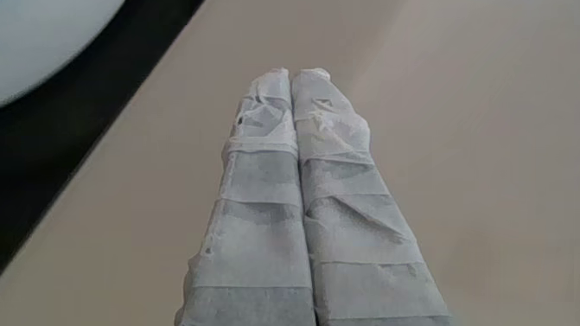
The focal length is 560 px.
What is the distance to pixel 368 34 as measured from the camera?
0.336 m

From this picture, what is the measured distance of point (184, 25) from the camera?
0.335 meters

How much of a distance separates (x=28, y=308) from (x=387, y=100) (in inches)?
9.02

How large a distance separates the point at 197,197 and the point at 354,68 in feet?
0.387

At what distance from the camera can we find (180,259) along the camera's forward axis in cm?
30.5

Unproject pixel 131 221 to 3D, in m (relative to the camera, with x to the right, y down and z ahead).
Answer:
(-0.088, 0.032, 0.308)

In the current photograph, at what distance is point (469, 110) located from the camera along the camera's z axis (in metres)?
0.327

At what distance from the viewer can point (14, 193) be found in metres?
0.309

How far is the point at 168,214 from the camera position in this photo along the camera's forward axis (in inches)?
12.20

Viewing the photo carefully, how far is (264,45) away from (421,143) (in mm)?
107

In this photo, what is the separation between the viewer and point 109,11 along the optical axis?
12.25 inches

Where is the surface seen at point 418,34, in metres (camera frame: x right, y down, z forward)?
(0.076, -0.077, 0.337)

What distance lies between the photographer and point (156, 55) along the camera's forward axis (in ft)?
1.081

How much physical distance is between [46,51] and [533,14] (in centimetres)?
28.2

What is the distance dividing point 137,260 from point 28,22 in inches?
5.35

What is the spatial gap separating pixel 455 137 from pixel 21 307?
256mm

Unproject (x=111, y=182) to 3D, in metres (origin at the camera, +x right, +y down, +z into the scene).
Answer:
(-0.101, 0.011, 0.312)

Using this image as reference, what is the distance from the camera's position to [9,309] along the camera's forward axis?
29.5 centimetres
